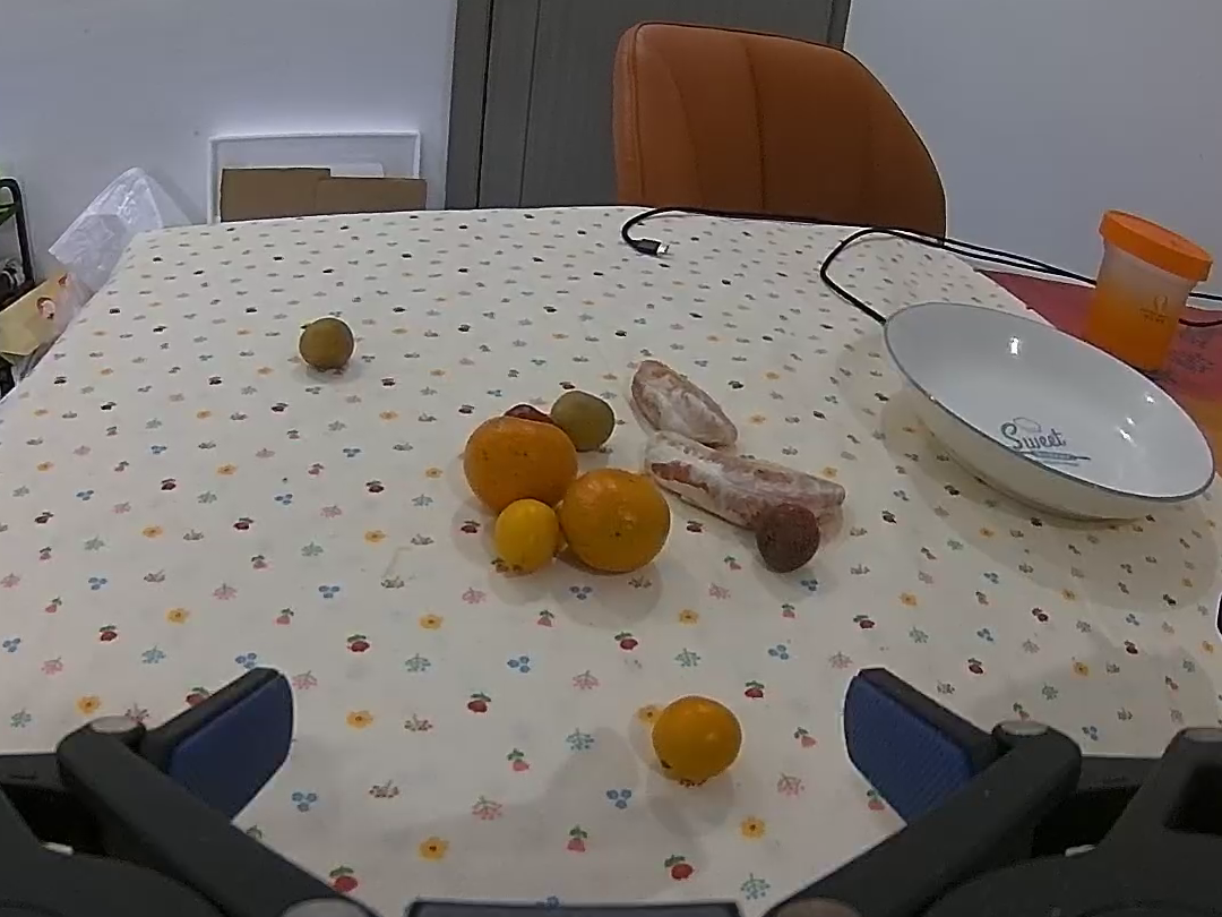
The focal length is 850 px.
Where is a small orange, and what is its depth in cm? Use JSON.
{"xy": [698, 740], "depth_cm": 23.0}
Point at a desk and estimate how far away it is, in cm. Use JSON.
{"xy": [187, 446], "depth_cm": 35.1}
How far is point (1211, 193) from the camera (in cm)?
85.2
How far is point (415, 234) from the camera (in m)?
0.593
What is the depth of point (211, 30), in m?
1.470
